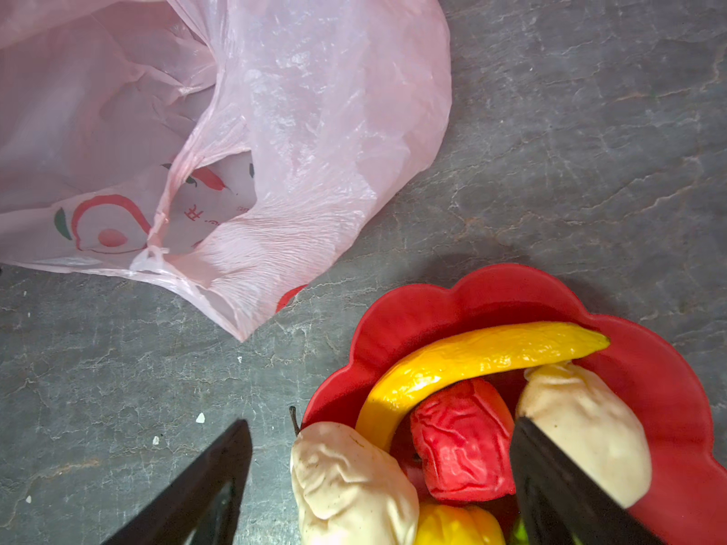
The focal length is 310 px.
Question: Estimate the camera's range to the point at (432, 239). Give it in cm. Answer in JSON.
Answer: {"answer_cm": 27.8}

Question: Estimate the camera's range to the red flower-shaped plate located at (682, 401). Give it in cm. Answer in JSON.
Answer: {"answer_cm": 17.1}

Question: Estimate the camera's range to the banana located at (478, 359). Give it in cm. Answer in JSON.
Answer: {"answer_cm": 19.3}

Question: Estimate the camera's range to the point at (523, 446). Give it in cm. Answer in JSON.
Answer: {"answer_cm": 8.7}

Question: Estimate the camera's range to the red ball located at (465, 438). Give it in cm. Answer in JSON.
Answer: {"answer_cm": 17.7}

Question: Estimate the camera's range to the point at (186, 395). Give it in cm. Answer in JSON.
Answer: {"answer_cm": 30.0}

